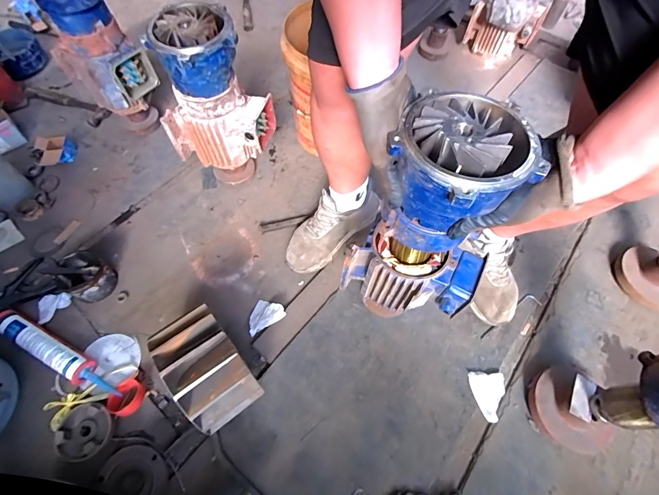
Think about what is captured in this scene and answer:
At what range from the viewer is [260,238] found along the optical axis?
958mm

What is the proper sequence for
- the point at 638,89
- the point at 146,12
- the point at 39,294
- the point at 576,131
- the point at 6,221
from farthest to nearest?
the point at 146,12, the point at 6,221, the point at 39,294, the point at 576,131, the point at 638,89

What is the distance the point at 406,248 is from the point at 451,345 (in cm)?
34.7

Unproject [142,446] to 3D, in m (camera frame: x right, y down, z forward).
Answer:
(-0.377, 0.399, 0.702)

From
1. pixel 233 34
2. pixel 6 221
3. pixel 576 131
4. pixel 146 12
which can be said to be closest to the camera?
pixel 576 131

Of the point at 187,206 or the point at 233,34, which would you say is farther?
the point at 187,206

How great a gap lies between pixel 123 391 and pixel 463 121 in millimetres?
837

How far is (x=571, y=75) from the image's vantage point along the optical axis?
1.342 meters

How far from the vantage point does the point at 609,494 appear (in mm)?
687

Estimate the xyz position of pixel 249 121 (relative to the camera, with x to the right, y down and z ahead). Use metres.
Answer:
(-0.181, -0.287, 0.795)

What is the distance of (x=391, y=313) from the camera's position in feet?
2.632

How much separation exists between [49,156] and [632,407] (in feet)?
5.009

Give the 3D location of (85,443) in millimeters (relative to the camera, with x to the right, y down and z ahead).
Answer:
(-487, 391, 697)

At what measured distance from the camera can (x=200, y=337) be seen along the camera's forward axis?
2.195 feet

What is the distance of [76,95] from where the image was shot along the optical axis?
1264 mm

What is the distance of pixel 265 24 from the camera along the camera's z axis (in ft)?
5.063

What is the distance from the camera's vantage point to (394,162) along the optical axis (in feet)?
1.440

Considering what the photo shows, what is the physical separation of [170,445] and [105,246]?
54.4 centimetres

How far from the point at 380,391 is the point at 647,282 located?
72.2 cm

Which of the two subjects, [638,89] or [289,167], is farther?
[289,167]

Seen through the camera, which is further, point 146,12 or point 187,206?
point 146,12

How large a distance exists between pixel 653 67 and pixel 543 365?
2.155 feet

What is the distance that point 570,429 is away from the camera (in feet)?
2.285
